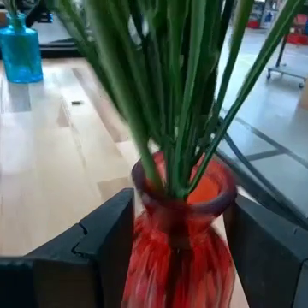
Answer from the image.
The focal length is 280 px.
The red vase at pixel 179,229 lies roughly 18 millimeters from the fingertips.
